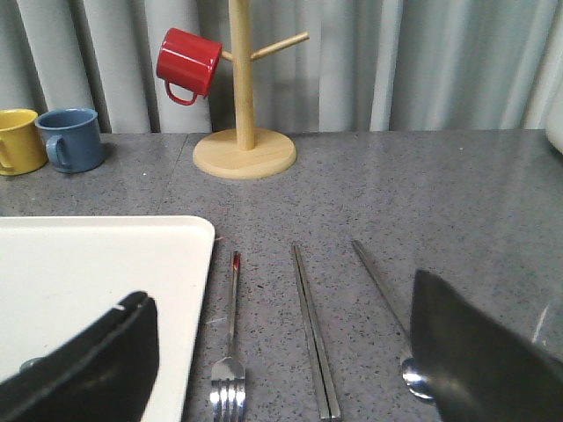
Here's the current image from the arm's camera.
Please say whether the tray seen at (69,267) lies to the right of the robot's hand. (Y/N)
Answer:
N
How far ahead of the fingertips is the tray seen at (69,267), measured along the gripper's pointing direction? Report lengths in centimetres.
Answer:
27.1 centimetres in the pointing direction.
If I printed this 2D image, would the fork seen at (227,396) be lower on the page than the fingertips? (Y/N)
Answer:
Y.
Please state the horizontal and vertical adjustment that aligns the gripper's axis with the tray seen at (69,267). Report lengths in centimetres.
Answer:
To line the gripper up with the tray seen at (69,267) in its own frame, it should move 20.6 centimetres left and 13.6 centimetres down.
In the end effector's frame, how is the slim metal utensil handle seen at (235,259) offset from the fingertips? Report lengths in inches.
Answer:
You'd move 1.9 inches left, 5.3 inches down and 11.1 inches forward.
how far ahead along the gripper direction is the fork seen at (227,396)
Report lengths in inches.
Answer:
The fork seen at (227,396): 5.4 inches.
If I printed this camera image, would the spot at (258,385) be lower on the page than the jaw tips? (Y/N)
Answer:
Y.
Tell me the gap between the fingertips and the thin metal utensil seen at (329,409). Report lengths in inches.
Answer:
I'd put it at 8.4 inches.
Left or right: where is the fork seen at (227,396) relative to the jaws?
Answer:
I'm going with left.
